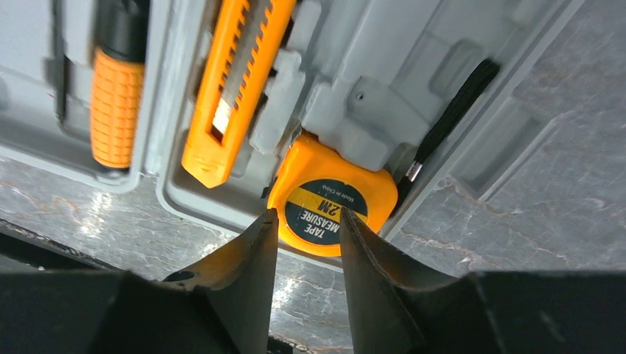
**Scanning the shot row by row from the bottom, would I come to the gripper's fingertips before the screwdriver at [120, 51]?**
Yes

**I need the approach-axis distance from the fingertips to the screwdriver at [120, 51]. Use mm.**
35 mm

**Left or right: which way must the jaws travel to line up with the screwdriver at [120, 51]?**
Left

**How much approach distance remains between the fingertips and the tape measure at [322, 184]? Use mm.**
10 mm

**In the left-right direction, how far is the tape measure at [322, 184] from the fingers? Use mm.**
Right: 6 mm

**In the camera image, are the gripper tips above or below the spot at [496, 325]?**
Above

